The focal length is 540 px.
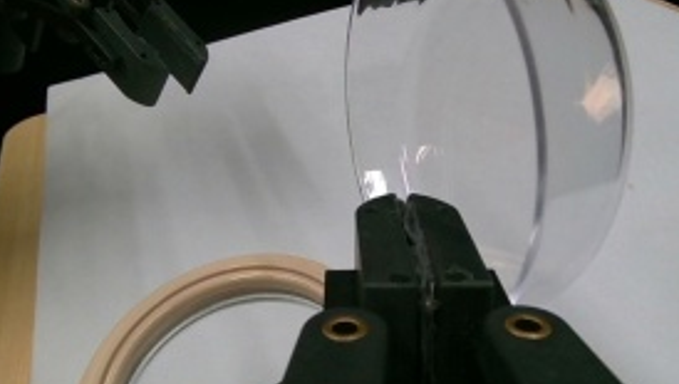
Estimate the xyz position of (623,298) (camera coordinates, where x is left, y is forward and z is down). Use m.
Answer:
(-0.132, 0.244, 0.050)

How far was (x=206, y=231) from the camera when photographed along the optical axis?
31.7cm

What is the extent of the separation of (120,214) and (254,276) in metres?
0.210

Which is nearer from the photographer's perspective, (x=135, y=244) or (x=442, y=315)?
(x=442, y=315)

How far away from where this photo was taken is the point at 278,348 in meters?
0.250

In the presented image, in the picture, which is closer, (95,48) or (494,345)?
(494,345)

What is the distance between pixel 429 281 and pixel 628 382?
18.2 cm

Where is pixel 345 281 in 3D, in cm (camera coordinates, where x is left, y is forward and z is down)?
(-0.1, 9.1, 1.5)

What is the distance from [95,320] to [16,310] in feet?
0.189

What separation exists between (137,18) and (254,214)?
0.123 meters

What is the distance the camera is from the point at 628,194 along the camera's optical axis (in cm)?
29.4

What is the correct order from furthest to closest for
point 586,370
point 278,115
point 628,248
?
point 278,115, point 628,248, point 586,370

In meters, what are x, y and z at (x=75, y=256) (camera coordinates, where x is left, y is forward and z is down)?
(0.153, 0.315, 0.038)

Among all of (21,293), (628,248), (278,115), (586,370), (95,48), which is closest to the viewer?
(586,370)

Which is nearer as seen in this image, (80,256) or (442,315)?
(442,315)

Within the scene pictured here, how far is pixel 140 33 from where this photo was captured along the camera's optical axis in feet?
0.879

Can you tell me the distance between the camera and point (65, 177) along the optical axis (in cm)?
37.6

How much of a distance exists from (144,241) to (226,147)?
92 mm

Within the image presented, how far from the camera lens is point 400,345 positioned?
0.079 metres

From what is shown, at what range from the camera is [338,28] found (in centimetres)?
49.6

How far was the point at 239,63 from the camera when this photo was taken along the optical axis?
1.544 ft

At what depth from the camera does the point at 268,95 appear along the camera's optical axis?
42.4 cm

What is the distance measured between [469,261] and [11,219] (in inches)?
14.18
